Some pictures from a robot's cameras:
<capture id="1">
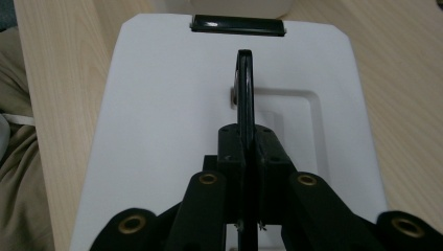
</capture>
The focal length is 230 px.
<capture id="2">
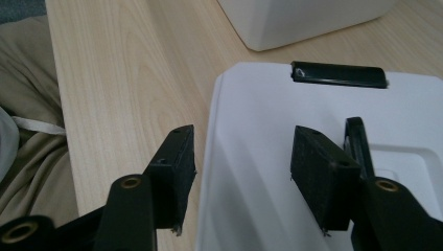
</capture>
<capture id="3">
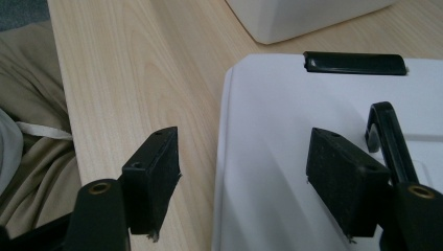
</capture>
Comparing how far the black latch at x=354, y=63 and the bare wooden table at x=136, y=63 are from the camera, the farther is the bare wooden table.
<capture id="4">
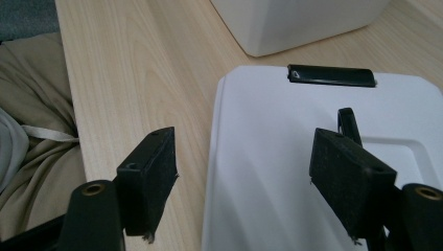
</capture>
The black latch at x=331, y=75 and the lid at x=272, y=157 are 8.6 centimeters apart.
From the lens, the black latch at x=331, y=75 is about 17.8 centimeters away.
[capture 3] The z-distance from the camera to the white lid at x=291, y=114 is 14.1 centimeters.
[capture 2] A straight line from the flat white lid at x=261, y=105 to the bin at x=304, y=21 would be 9.1 centimeters long.
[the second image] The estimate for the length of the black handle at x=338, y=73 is 6.8 centimeters.
